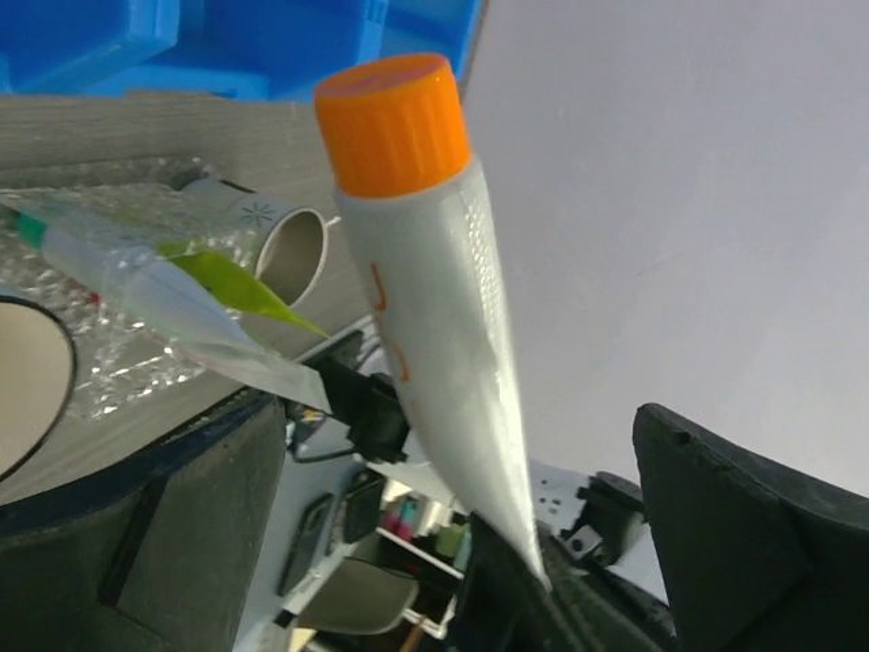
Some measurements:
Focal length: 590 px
**Depth to the blue bin at pixel column 232, row 48, please. I need it in centimeters.**
Depth: 35.4 centimeters.

**Please tell me the depth of the orange cap as seen from the camera. I need it in centimeters.**
I'd estimate 10.4 centimeters.

**how far apart the blue bin at pixel column 232, row 48 and the orange cap at pixel column 389, row 112
I need it in centimeters.**
It's about 31.1 centimeters.

**I need the width of the orange cap. I need it in centimeters.**
Around 2.6 centimeters across.

